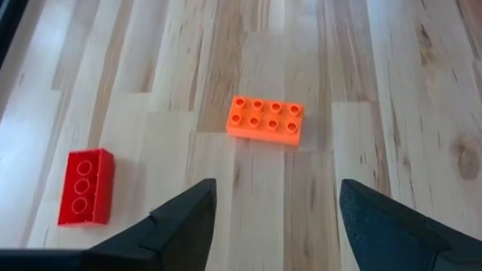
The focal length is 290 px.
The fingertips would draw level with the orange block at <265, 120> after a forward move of 15 centimeters.
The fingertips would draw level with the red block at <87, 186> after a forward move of 13 centimeters.
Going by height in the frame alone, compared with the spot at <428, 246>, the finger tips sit higher.
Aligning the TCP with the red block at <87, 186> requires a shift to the left.
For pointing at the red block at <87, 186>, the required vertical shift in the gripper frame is down.
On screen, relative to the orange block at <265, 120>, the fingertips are lower.
